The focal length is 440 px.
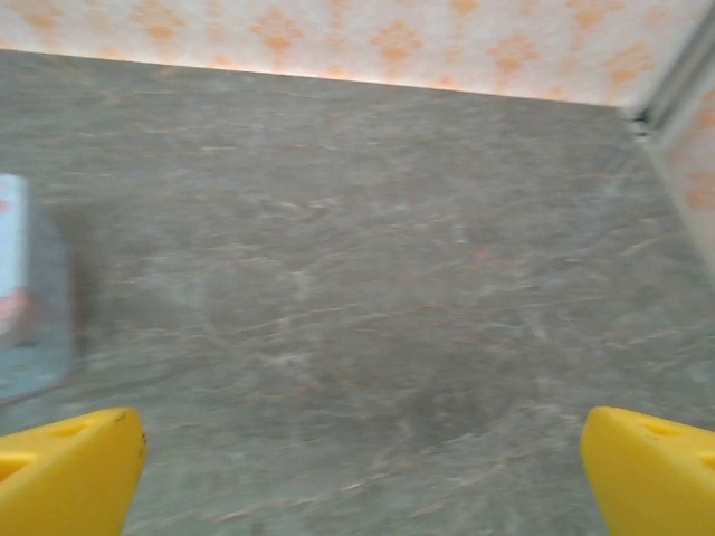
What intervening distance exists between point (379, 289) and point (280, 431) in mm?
129

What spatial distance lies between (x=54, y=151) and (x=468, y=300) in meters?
0.41

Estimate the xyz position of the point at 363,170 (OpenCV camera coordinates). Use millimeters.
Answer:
(2, -93, 432)

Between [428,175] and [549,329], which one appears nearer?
[549,329]

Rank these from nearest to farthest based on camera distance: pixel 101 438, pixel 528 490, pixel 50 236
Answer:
1. pixel 101 438
2. pixel 528 490
3. pixel 50 236

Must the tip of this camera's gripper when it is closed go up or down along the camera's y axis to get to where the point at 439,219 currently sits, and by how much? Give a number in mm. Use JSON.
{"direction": "up", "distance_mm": 76}

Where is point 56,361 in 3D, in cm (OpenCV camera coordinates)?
(-19.1, 6.1, 27.0)

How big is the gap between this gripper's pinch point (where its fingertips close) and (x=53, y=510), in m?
0.06

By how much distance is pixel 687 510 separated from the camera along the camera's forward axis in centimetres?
6.6

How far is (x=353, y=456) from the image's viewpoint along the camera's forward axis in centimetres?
26.8

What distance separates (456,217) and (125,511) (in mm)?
353

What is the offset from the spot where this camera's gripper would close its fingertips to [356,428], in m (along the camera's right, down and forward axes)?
(-0.004, 0.070, 0.186)

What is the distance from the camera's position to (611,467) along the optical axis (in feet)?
0.28

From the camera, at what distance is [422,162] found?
0.45m

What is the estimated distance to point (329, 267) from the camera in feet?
1.17

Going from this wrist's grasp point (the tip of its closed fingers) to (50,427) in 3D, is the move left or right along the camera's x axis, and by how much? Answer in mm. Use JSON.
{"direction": "left", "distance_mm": 60}

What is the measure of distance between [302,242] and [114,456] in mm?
290

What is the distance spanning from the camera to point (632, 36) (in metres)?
0.51

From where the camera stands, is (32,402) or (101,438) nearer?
(101,438)

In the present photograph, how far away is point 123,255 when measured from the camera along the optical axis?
0.35 meters

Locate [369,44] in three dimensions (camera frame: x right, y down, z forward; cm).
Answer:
(0.9, -26.7, 52.6)

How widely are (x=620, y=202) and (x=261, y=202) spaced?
34.9cm

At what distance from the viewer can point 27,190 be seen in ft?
0.94

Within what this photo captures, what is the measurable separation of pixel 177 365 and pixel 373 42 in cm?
43.0

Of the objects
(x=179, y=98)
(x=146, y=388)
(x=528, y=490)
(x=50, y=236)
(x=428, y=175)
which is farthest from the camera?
(x=179, y=98)

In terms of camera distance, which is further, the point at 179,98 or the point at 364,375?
the point at 179,98

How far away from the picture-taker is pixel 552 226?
0.40 m
